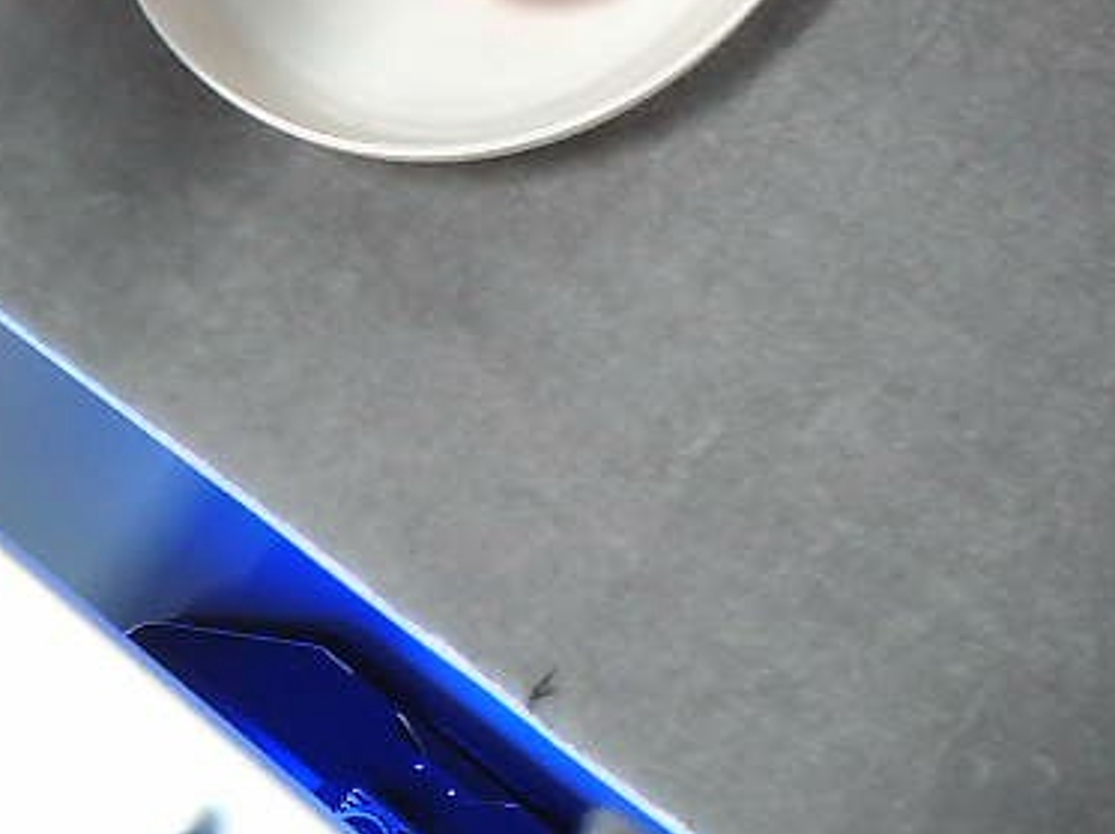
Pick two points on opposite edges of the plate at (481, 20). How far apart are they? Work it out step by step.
Actual size ≈ 15.6 cm
Opposite edges: (150, 20), (739, 20)
Size in the image = 739 − 150 = 589 px
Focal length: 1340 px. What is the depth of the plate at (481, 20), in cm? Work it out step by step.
Distance from the camera = focal length × actual size / size in the image = 1340 × 15.6 / 589 = 35.5 cm
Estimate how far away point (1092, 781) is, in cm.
30.4
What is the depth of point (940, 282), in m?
0.328
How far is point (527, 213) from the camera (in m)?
0.356
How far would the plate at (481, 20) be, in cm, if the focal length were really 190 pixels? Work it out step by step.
Distance from the camera = focal length × actual size / size in the image = 190 × 15.6 / 589 = 5.0 cm
